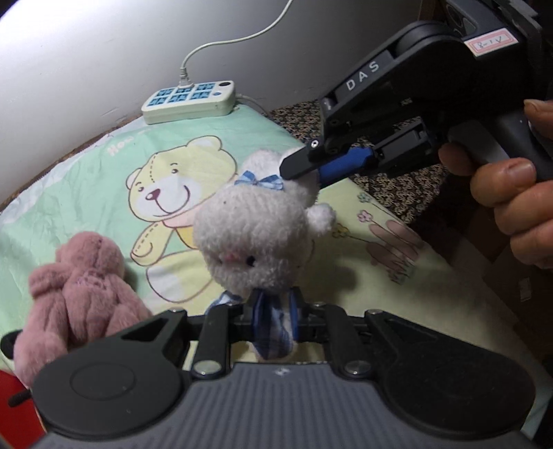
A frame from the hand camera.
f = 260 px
farther object (the bear-print blanket seen at x=86, y=179 | the surface at x=190, y=298)	the bear-print blanket seen at x=86, y=179
the surface at x=192, y=136-the surface at x=401, y=74 closer to camera	the surface at x=401, y=74
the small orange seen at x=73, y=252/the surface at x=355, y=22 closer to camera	can't see any small orange
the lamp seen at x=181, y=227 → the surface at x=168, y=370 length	not in the image
